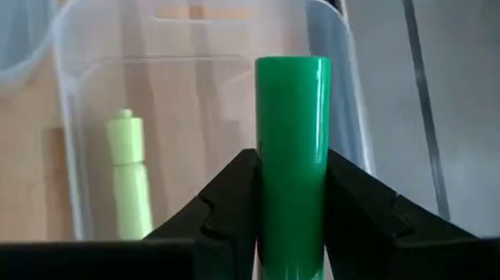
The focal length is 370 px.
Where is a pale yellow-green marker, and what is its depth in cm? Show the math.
Location: (127, 171)
Endpoints: (111, 176), (147, 172)
Apparent span = √((147 - 111)² + (176 - 172)²) = 36 px
True span ≈ 1.8 cm
Distance from the camera = focal length · true span / apparent span = 370 · 1.8 / 36 = 18.5 cm
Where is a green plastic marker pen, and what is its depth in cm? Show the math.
Location: (292, 127)
Endpoints: (262, 179), (324, 179)
Apparent span = 324 - 262 = 62 px
True span ≈ 1.4 cm
Distance from the camera = focal length · true span / apparent span = 370 · 1.4 / 62 = 8.4 cm
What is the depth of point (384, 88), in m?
1.478
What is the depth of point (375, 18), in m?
1.515
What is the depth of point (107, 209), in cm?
19.5
